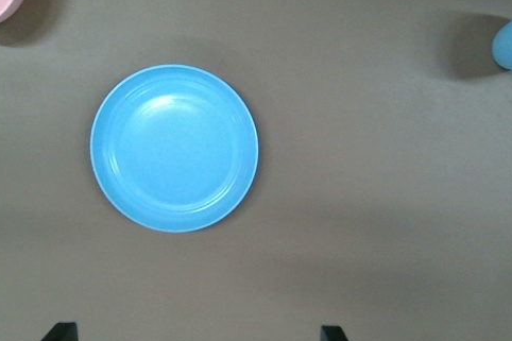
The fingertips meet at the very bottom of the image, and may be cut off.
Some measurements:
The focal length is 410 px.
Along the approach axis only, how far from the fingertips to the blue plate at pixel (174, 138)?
347 millimetres.
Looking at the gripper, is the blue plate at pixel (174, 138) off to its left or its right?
Left.
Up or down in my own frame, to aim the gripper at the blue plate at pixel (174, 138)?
Up.
